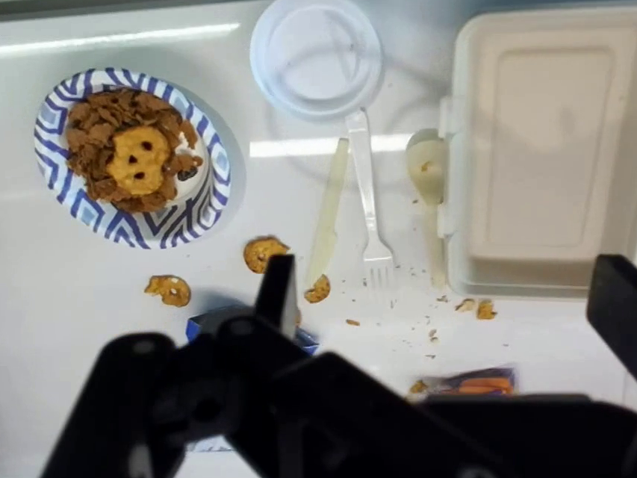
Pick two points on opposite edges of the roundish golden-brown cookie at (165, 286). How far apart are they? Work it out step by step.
Physical size ≈ 4.2 cm
Opposite edges: (149, 279), (190, 299)
Size in the image = √((190 - 149)² + (299 - 279)²) = 46 px
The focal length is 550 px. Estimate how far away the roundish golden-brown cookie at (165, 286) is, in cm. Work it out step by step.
Depth = focal length · physical size / size in the image = 550 · 4.2 / 46 = 50.2 cm
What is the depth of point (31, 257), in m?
0.523
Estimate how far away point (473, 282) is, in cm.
45.8
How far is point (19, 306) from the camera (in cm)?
55.7
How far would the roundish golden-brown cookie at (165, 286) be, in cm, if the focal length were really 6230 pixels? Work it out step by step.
Depth = focal length · physical size / size in the image = 6230 · 4.2 / 46 = 568.8 cm
